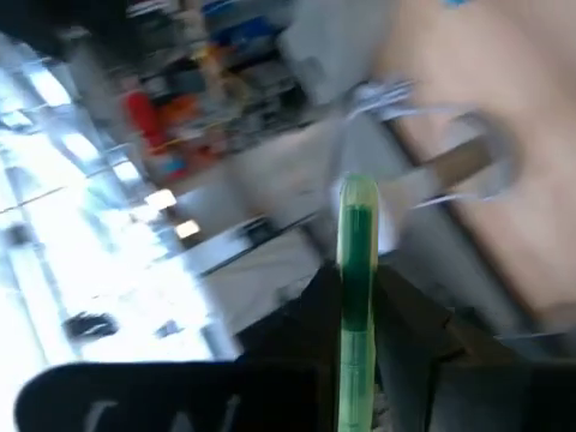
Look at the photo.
(1) From the camera, how far is the spot at pixel (354, 237)? Answer in millimeters. Just the number.
Solution: 95
(2) From the camera, how far is the spot at pixel (469, 275)? Answer in millimeters. Just the number.
Solution: 542
(3) From the camera, how far is the spot at pixel (449, 226)? Answer in millimeters. Just the number.
Solution: 540
